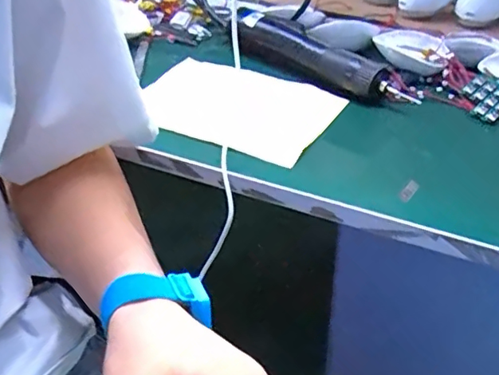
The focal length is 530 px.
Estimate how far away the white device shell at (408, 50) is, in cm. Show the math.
Opposite edges: (372, 38), (448, 61)
True size ≈ 8.1 cm
Size in pixels = √((448 - 372)² + (61 - 38)²) = 79 px
Distance from the camera = focal length × true size / size in pixels = 530 × 8.1 / 79 = 54.3 cm
